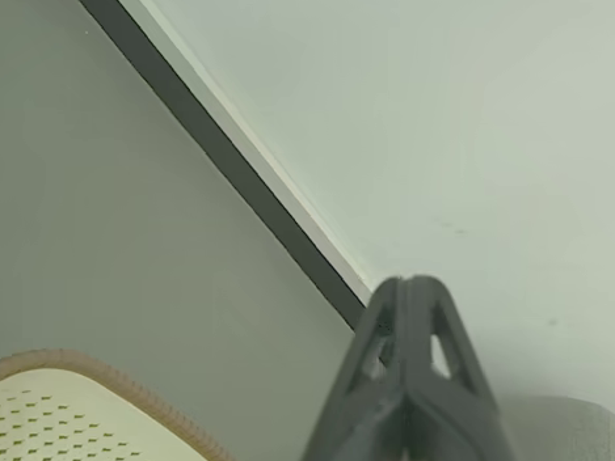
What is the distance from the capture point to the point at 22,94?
0.64 meters

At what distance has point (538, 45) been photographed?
0.59m

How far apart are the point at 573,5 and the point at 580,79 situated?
0.07m

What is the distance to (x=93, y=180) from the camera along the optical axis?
65.9 cm

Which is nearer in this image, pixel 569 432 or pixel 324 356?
pixel 569 432

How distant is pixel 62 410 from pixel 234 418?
0.28m

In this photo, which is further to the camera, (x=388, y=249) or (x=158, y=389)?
(x=388, y=249)

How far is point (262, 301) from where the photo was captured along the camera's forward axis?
782 mm

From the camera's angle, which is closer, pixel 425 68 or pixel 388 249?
pixel 425 68

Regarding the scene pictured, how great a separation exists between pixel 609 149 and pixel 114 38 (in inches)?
21.12

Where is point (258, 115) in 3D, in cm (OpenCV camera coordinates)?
(-5.0, -12.6, 73.0)

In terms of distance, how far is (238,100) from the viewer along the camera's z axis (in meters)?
0.73

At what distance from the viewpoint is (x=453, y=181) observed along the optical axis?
70.3 centimetres

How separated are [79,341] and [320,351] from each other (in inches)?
13.03

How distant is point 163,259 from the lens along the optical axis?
2.262 ft

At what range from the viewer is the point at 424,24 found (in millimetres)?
616

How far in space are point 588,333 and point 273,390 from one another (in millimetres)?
402

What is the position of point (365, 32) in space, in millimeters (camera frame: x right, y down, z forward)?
(59, -196, 639)

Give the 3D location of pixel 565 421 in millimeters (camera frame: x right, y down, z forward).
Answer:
(294, 217, 677)

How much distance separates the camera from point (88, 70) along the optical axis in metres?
0.71

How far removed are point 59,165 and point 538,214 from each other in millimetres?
494
